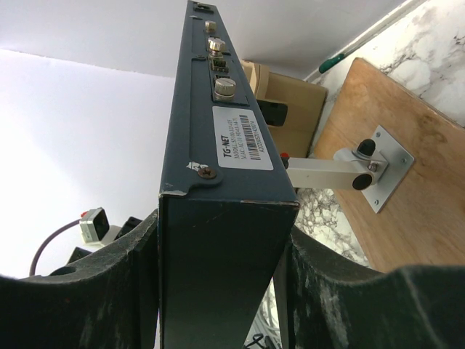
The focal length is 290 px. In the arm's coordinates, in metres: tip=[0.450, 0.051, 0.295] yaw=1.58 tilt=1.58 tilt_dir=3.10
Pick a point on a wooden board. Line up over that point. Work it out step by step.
Wooden board: at (418, 228)
Where the gripper would land: right of the picture
Error right in the picture ≈ -0.113 m
Error up in the picture ≈ 0.103 m
Picture right, in the arm's axes = (cos(yaw), sin(yaw)) = (cos(1.58), sin(1.58)) = (-0.009, 1.000)
Picture up, in the arm's axes = (-sin(yaw), cos(yaw)) = (-1.000, -0.009)
Move = error right × picture right + error up × picture up = -0.113 × (-0.009, 1.000) + 0.103 × (-1.000, -0.009) = (-0.102, -0.114) m
New position = tip + move = (0.450, 0.051) + (-0.102, -0.114) = (0.348, -0.063) m
Length of the move = √((-0.102)² + (-0.114)²) = 0.153 m
Lined up before moving (within 0.02 m)? 0.153 ≥ 0.02, so no
